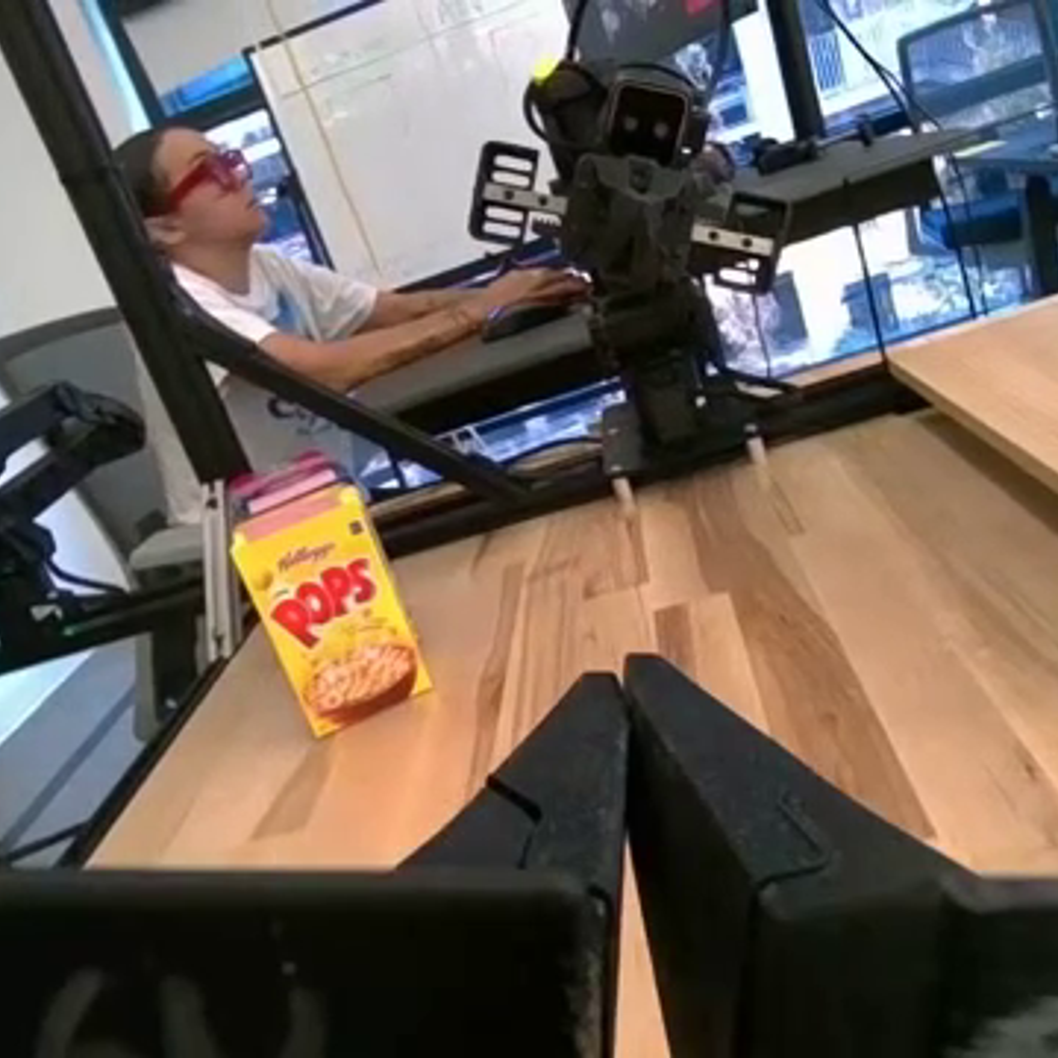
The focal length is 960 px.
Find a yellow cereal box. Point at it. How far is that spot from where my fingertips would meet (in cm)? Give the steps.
Where the fingertips would meet: at (622, 693), depth ≈ 10.9 cm
Yellow cereal box: at (307, 548), depth ≈ 51.7 cm
Ahead = object depth − fingertip depth = 51.7 − 10.9 = 40.8 cm
Right of the fingertips ≈ -13.1 cm
Down from the fingertips ≈ -0.9 cm
Distance = √(ahead² + right² + down²) = √(40.8² + (-13.1)² + (-0.9)²) = 42.9 cm
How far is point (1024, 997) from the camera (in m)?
0.036
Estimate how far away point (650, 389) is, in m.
0.742
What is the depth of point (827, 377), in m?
0.819
